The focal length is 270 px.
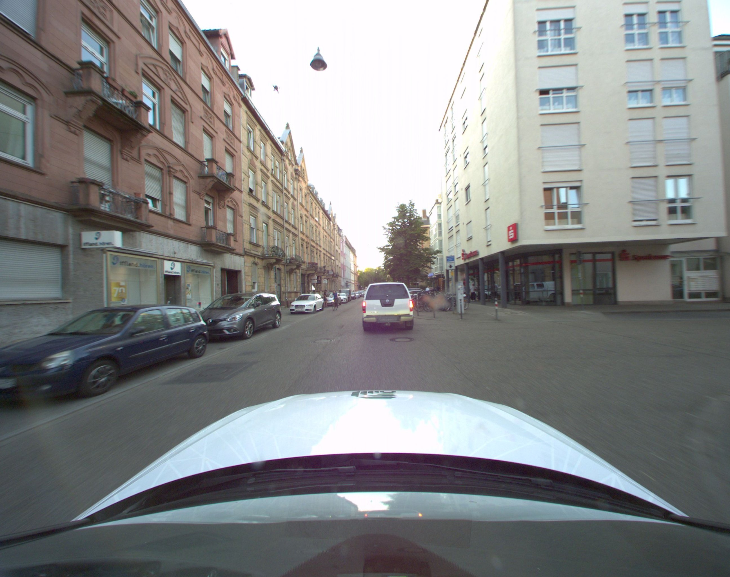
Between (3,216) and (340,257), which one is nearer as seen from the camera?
(3,216)

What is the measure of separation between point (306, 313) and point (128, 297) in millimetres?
10520

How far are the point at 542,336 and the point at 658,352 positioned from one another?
242 centimetres

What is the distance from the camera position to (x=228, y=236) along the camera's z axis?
16.0m

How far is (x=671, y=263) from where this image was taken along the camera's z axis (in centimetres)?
1662

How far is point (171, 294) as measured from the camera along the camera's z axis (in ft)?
42.2

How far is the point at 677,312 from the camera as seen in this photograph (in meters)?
12.6

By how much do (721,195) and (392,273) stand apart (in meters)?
29.2

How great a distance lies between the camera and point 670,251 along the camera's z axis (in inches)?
593

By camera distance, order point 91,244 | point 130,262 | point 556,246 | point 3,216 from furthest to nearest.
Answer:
point 556,246 > point 130,262 > point 91,244 > point 3,216

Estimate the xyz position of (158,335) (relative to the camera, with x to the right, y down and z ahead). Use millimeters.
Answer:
(-4486, 1010, 5805)

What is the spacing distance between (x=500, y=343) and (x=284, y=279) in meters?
23.3

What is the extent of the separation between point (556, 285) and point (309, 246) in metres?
29.8

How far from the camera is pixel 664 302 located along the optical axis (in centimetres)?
1502

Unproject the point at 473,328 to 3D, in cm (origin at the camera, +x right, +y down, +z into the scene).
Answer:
(371, 150, 986)

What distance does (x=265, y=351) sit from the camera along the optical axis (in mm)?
7435

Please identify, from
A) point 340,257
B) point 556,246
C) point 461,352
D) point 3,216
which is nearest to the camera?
point 461,352

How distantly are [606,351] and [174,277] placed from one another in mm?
16020

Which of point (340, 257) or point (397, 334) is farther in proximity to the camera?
point (340, 257)

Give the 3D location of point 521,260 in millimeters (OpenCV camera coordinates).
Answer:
(9235, -1578, 16699)

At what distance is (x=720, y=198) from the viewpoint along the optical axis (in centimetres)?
1519

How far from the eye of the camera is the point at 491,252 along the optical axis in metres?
16.7

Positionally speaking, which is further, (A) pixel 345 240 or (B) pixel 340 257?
(A) pixel 345 240
